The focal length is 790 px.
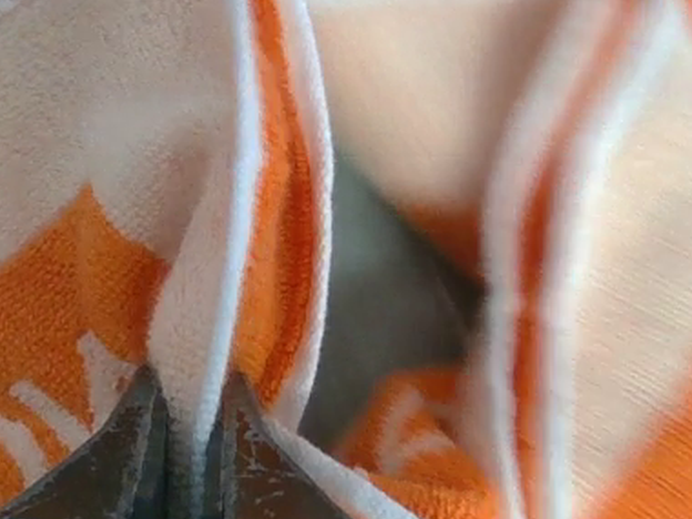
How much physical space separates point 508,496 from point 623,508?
0.03 meters

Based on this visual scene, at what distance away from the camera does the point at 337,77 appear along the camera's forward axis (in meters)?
0.18

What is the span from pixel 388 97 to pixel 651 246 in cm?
7.2

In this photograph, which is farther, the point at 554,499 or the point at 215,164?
the point at 554,499

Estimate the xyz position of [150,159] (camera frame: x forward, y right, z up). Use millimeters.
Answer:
(154, -39, 20)

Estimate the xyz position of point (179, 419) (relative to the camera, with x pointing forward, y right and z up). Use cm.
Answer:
(11.2, -2.4, -2.3)

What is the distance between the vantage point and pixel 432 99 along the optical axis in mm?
190

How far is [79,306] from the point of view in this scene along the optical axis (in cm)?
15.4

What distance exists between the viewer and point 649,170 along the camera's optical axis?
0.653 feet

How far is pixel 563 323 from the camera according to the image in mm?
188

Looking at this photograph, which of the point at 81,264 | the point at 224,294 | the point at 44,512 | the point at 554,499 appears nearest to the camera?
the point at 44,512

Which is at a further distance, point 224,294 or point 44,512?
point 224,294

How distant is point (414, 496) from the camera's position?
0.557 feet

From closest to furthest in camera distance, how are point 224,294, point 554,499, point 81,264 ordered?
1. point 224,294
2. point 81,264
3. point 554,499

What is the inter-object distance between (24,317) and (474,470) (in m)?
0.10

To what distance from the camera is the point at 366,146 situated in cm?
19.0

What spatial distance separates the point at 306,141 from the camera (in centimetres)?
16.2

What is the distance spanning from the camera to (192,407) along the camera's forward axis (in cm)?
11.7

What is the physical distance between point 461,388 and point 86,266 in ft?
0.32

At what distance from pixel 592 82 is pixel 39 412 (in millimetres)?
145

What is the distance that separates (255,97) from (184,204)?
0.03 m

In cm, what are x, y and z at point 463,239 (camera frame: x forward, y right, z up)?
(19.9, 2.8, 0.5)

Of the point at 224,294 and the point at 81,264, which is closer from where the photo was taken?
the point at 224,294
